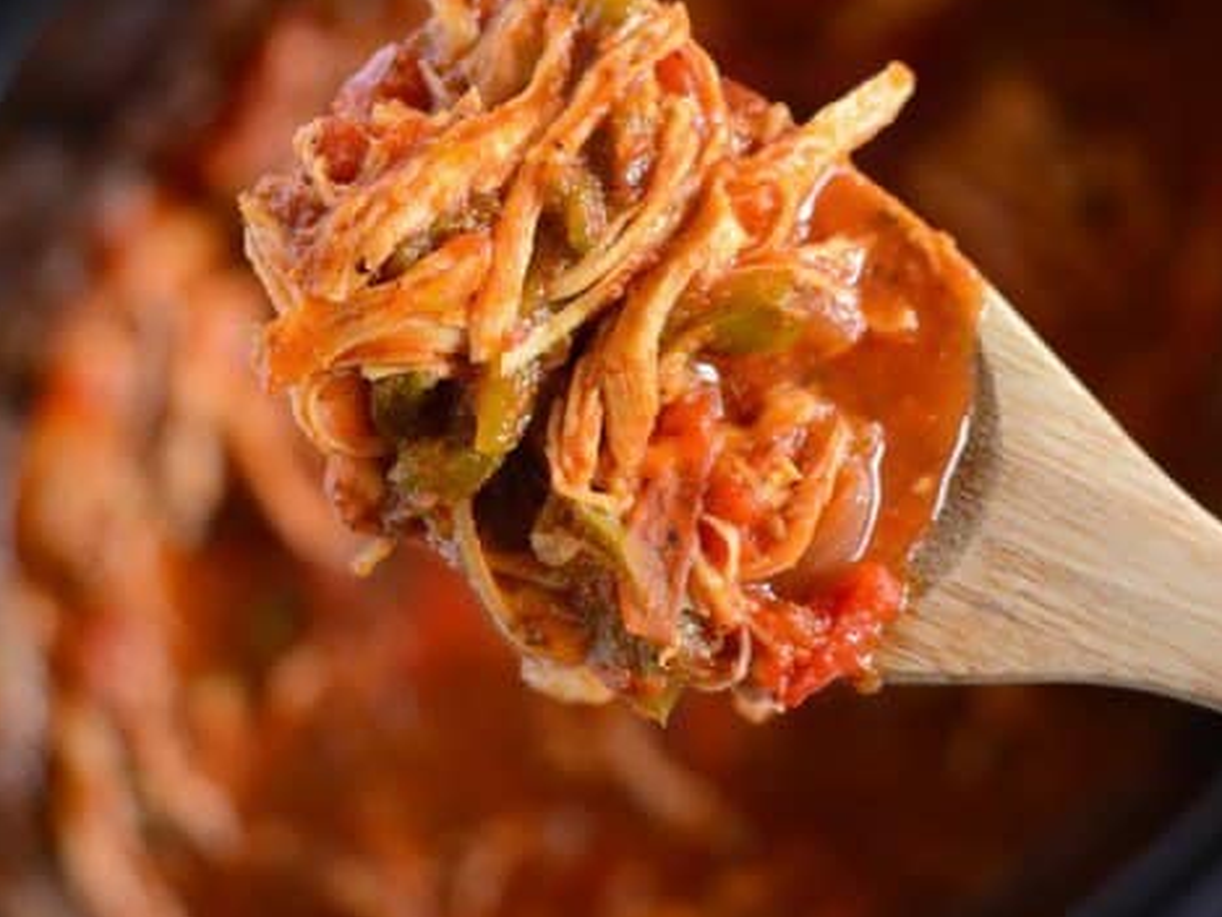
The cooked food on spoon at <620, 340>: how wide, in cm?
about 6.8 cm

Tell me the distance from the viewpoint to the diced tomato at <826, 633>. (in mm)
about 303 mm

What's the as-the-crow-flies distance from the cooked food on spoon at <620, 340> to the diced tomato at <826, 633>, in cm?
about 3.6 cm

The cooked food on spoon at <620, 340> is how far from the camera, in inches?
about 11.5 in

